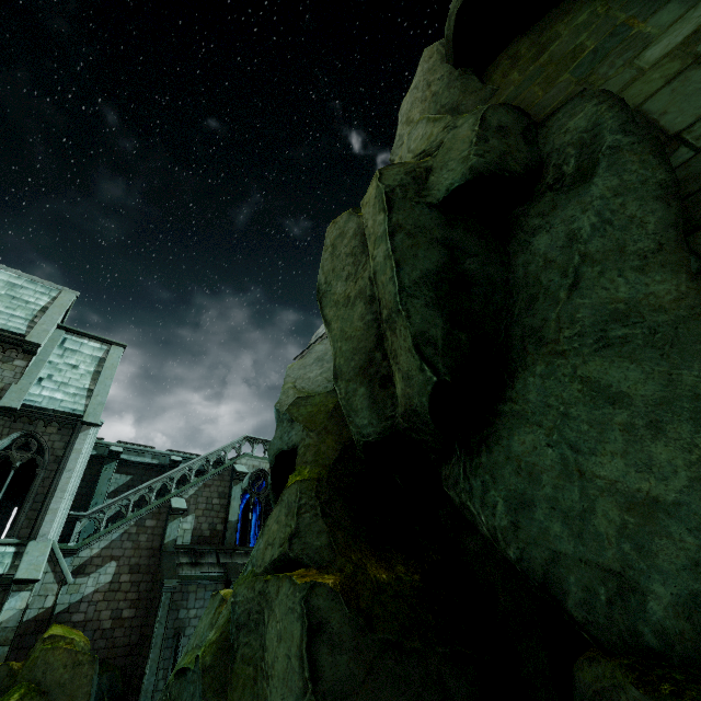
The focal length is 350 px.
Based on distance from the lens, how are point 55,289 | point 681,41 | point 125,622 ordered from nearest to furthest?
point 681,41
point 125,622
point 55,289

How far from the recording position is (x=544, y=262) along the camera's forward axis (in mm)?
4555

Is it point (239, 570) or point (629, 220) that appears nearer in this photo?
point (629, 220)

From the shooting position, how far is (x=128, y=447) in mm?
20516

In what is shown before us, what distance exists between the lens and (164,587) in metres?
15.4

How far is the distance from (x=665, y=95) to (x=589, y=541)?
536cm

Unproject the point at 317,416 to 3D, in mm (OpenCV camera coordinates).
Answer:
(-771, 1530, 8094)

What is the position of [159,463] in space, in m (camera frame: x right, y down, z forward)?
(-11.60, 6.88, 21.27)

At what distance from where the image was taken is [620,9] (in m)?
5.35

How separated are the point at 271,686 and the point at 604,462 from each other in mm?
4712

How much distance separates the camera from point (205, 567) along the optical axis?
17.4 meters

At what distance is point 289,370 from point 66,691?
12.1 metres

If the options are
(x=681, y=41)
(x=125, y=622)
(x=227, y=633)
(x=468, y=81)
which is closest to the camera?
(x=681, y=41)

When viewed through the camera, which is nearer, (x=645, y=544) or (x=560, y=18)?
(x=645, y=544)

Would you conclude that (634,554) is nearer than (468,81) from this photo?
Yes

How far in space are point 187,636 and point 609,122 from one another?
2216cm

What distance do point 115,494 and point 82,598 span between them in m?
5.40

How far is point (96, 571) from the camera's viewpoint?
15586 millimetres

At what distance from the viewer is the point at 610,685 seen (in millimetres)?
2762

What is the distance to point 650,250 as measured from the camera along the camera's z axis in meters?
3.83

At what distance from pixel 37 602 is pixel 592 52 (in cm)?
2295

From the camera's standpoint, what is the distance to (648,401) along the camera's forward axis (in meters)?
3.31

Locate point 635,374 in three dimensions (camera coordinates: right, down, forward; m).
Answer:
(2.82, 0.23, 3.47)
